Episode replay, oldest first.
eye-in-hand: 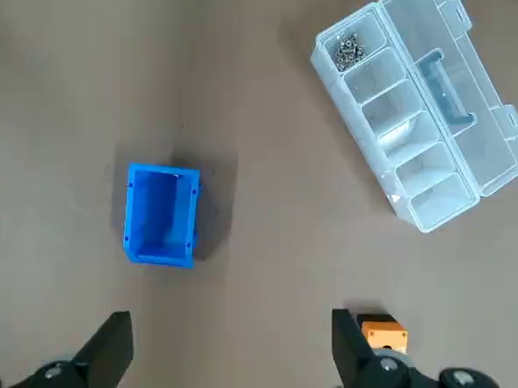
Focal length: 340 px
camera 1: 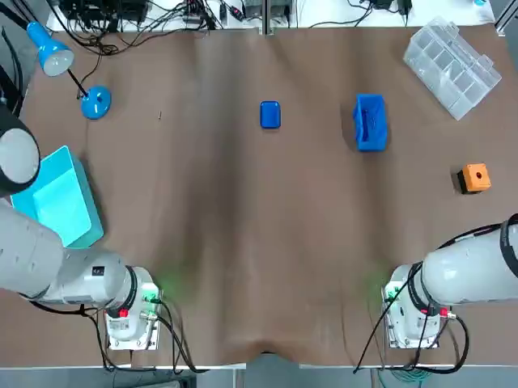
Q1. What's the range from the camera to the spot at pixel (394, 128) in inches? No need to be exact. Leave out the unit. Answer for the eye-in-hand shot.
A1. 21

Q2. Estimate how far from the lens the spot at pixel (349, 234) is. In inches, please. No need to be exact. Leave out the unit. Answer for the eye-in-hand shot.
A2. 25

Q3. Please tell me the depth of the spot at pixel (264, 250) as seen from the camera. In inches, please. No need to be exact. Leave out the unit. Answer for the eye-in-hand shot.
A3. 25

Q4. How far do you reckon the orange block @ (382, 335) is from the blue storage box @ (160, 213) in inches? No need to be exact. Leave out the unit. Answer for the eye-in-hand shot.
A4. 18

